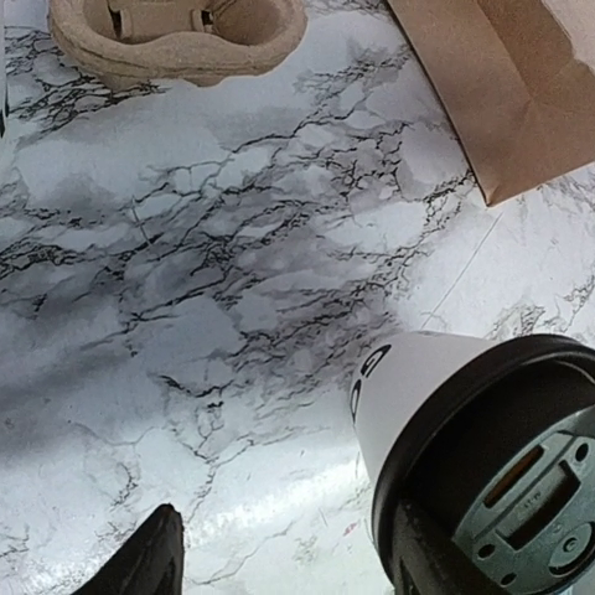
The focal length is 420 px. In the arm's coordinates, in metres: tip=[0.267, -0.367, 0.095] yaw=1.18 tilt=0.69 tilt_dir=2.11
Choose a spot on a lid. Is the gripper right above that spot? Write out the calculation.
Lid: at (523, 477)
Spot straight below the gripper: (199, 451)
Error right in the picture ≈ 0.042 m
Error up in the picture ≈ 0.012 m, ignoring height (the point only appears below the landing spot because of the viewpoint)
Picture right, in the arm's axes = (cos(yaw), sin(yaw)) = (cos(1.18), sin(1.18)) = (0.381, 0.925)
Picture up, in the arm's axes = (-sin(yaw), cos(yaw)) = (-0.925, 0.381)
Move = error right × picture right + error up × picture up = 0.042 × (0.381, 0.925) + 0.012 × (-0.925, 0.381) = (0.005, 0.043) m
Target = tip + move = (0.267, -0.367) + (0.005, 0.043) = (0.272, -0.324) m
Distance to move = √(0.005² + 0.043²) = 0.043 m
Lined up (within 0.02 m)? 0.043 ≥ 0.02, so no
